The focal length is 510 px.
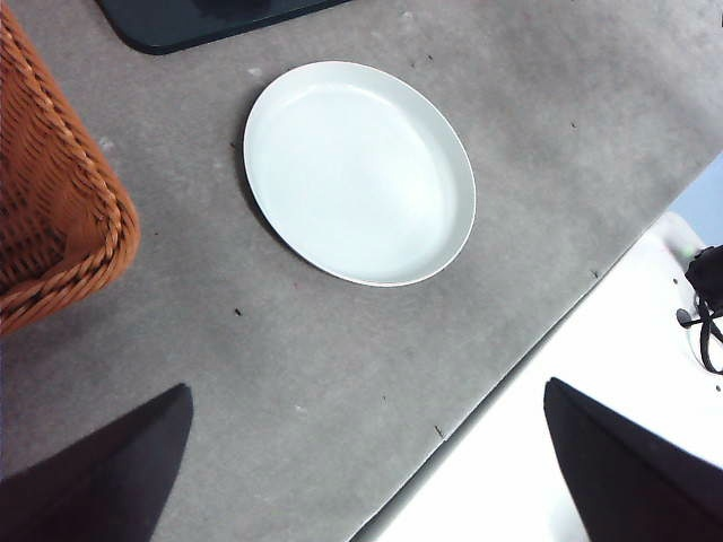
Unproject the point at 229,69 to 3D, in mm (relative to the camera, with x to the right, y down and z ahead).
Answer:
(-105, -152, 387)

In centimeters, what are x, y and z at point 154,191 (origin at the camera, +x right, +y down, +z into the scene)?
(-14.0, -5.2, 33.3)

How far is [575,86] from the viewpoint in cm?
55.1

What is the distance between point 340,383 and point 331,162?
16.6 centimetres

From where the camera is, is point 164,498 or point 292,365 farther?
point 292,365

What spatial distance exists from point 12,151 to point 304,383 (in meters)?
0.215

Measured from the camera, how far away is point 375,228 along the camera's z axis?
388 mm

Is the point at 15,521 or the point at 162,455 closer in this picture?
the point at 15,521

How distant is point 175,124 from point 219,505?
0.809ft

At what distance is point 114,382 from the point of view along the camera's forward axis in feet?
0.950

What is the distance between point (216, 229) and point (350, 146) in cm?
12.8

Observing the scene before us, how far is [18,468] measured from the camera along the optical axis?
0.260 m

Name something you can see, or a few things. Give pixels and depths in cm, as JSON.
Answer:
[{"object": "plate", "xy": [358, 169], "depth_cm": 40.0}, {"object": "tray", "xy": [171, 23], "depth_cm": 37.3}]

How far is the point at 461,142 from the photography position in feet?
1.503

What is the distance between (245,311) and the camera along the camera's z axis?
1.088ft

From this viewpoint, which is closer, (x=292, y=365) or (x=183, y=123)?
(x=292, y=365)

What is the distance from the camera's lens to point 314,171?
1.255 ft

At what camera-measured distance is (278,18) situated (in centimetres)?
41.8
